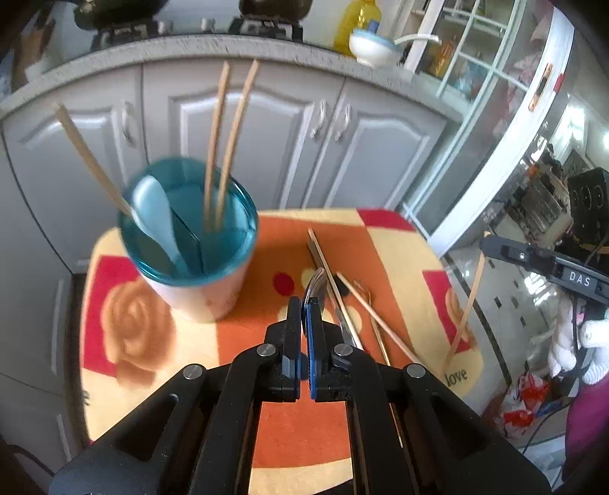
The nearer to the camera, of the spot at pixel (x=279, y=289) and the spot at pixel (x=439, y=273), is the spot at pixel (x=279, y=289).
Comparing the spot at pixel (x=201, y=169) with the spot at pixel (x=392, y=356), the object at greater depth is the spot at pixel (x=392, y=356).
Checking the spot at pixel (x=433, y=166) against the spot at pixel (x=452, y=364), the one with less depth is the spot at pixel (x=452, y=364).
